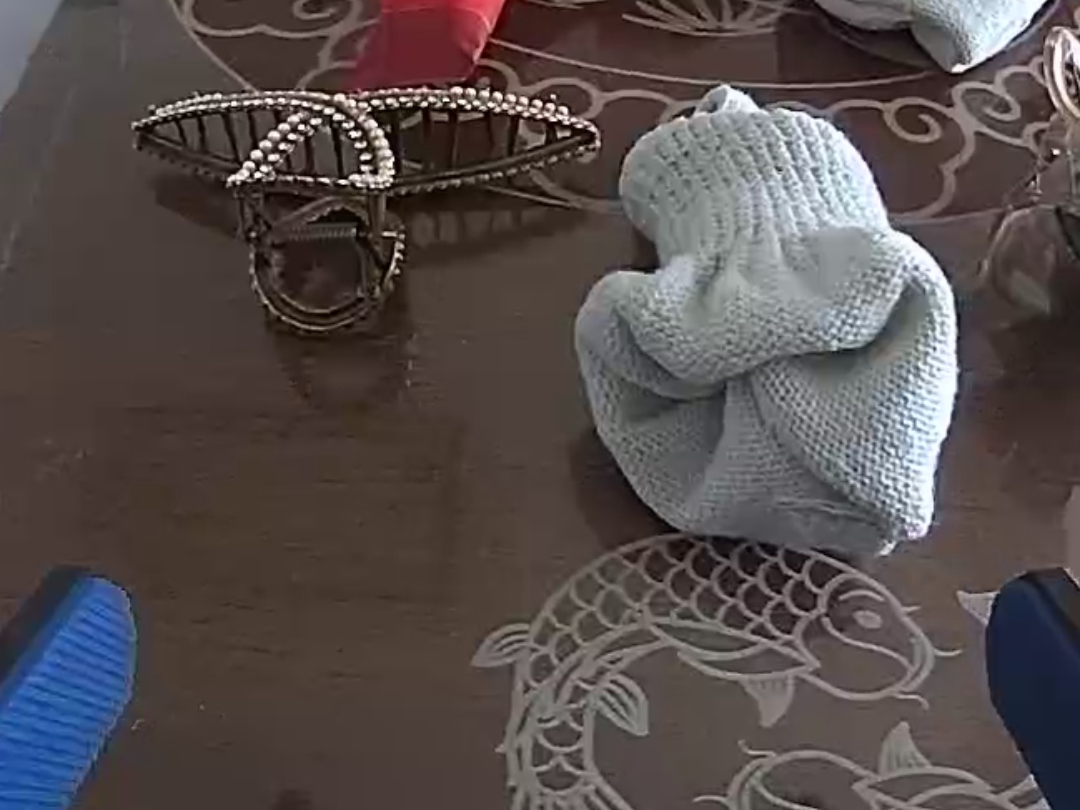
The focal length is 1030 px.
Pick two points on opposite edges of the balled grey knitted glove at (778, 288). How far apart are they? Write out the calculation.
Physical span: about 7.5 cm
Edges: (732, 539), (811, 115)
Span in pixels = sqrt((811 - 732)^2 + (539 - 115)^2) = 431 px
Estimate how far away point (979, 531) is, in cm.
17.5
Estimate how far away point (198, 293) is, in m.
0.211
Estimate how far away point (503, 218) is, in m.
0.226
